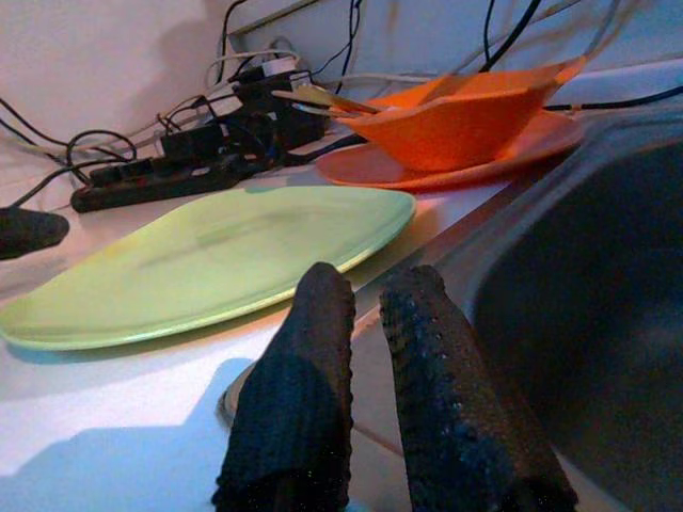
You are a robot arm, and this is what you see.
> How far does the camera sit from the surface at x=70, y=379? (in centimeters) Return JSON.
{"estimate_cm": 18.7}
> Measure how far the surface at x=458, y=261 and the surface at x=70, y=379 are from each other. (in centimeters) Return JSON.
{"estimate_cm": 18.2}
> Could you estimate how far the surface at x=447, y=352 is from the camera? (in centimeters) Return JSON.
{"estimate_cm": 6.8}
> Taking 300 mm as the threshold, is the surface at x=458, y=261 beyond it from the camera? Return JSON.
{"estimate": false}
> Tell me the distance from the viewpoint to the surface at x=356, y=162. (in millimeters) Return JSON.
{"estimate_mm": 408}
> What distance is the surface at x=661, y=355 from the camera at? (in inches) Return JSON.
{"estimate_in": 13.2}
